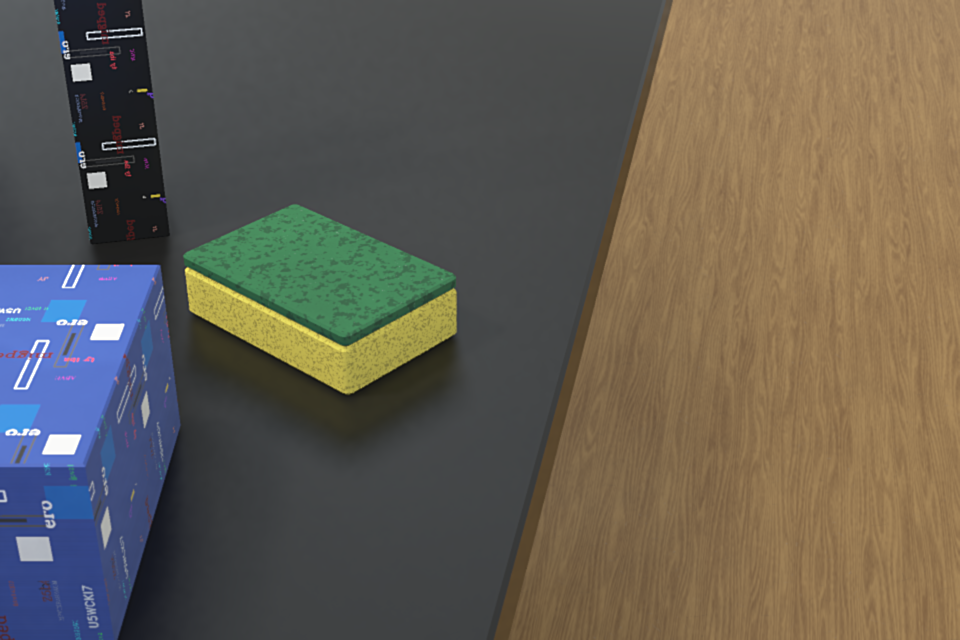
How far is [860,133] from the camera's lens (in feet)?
7.872

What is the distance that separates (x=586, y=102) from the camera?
873 millimetres

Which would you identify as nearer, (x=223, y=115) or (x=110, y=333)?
(x=110, y=333)

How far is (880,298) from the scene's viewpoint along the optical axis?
1955mm

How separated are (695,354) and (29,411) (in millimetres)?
1423

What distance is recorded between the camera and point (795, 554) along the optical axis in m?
1.519

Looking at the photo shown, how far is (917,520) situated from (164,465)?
1160mm

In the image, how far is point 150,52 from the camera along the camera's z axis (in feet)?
3.090

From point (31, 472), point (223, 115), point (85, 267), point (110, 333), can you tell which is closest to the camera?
point (31, 472)

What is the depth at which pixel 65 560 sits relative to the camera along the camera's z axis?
47.0 cm

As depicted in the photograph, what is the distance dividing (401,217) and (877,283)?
1.360 meters

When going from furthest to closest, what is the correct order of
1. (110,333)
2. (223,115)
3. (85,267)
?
(223,115)
(85,267)
(110,333)

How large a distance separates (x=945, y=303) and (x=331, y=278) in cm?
146.4

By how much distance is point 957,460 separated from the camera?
165.4cm

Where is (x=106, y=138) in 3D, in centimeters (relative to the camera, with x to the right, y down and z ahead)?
(-17.2, -8.4, 70.0)

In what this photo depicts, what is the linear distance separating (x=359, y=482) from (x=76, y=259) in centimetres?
22.5

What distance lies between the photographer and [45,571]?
473mm

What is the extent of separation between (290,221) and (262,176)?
11.6 cm

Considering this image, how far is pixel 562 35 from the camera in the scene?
3.170 ft

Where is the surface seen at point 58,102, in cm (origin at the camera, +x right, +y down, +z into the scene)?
(-24.3, -12.5, 87.4)

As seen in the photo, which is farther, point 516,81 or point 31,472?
point 516,81

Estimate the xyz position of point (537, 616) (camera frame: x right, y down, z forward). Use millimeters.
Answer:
(55, 282, 1441)

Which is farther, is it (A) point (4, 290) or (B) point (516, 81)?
(B) point (516, 81)
